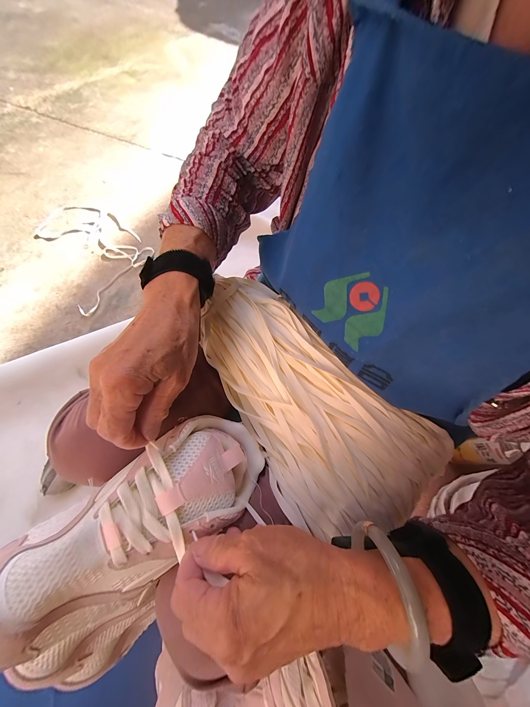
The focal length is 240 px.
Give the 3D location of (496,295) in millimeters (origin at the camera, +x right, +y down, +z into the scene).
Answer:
(139, -35, 145)

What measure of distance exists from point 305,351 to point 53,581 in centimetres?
26.2

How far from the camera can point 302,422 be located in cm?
25.2

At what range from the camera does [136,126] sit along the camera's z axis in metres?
1.398

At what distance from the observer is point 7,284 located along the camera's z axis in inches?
32.60

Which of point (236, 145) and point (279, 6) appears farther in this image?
point (236, 145)

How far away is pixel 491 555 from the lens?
0.471 feet

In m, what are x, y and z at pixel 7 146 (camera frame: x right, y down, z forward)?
(-1.366, -1.097, 1.276)

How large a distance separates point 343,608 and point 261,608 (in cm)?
4.5

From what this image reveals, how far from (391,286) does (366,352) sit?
64 millimetres

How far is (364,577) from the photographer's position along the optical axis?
135mm

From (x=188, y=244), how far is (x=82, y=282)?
85.7 centimetres

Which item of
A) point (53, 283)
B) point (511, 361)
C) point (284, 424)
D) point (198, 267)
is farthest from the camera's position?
point (53, 283)

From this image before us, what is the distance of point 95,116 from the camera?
1469 mm

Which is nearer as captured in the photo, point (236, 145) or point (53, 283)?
point (236, 145)

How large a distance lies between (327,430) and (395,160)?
0.722ft

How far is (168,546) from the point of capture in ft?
0.613

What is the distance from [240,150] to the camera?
23.4 centimetres

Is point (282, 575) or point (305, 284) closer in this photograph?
point (282, 575)

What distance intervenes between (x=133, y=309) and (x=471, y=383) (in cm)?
87.8

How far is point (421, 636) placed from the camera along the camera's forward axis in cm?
12.4

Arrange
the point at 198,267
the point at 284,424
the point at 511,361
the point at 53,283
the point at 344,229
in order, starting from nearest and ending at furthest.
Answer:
the point at 511,361, the point at 344,229, the point at 198,267, the point at 284,424, the point at 53,283

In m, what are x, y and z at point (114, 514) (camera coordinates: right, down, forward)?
(-0.113, 0.120, 0.180)
